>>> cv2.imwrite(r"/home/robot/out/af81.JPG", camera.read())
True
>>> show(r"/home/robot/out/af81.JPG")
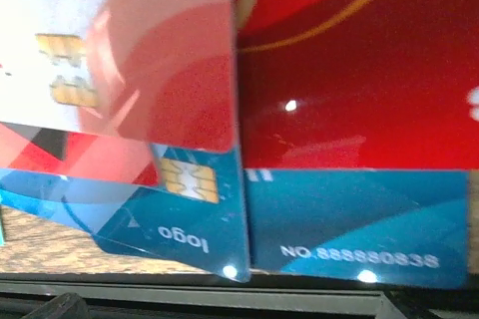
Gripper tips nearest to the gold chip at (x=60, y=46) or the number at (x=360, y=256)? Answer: the number
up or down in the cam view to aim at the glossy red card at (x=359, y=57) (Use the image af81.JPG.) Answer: up
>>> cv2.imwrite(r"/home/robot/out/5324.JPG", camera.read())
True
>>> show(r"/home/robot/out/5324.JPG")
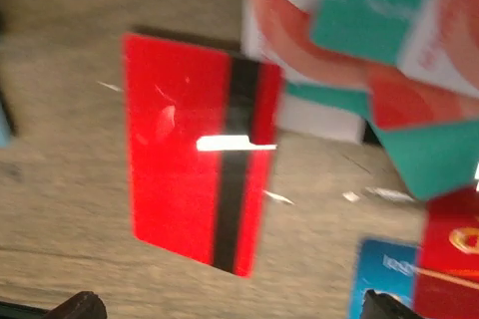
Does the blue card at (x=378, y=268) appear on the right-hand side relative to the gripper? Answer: yes
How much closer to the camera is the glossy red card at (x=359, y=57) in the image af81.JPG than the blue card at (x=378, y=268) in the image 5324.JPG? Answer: 85mm
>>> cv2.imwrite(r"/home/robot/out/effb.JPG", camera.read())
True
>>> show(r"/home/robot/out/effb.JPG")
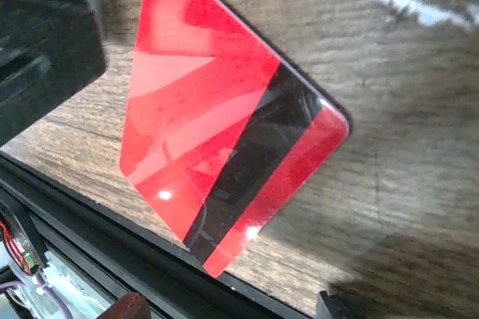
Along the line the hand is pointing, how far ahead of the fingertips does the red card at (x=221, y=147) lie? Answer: 18mm
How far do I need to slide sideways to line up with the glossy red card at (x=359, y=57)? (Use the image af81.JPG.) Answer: 15mm to the right
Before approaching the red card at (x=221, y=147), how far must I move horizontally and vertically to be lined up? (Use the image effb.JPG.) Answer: 3mm to the left, 38mm up
